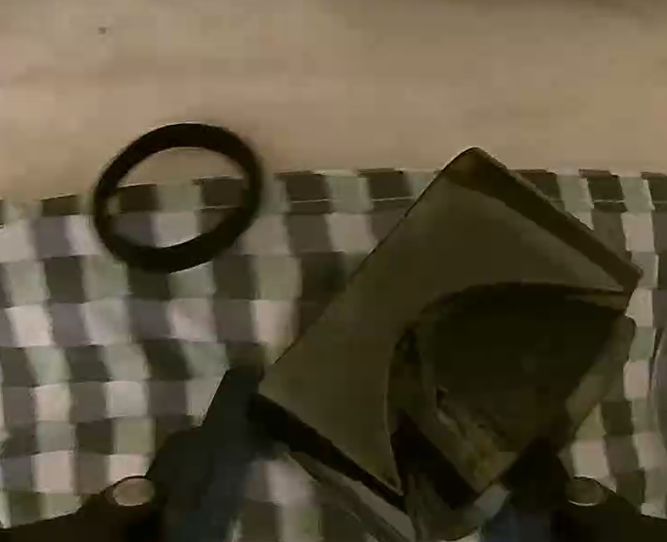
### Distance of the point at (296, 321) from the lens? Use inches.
4.6 in from the camera.

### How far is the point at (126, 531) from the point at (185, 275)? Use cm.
Close to 5.6 cm.

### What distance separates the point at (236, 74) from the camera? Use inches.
It's roughly 4.9 in from the lens.

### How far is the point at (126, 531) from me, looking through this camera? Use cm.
About 7.5 cm from the camera.

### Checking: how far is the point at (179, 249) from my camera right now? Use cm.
Approximately 11.5 cm.

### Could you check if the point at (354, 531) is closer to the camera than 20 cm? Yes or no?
Yes.

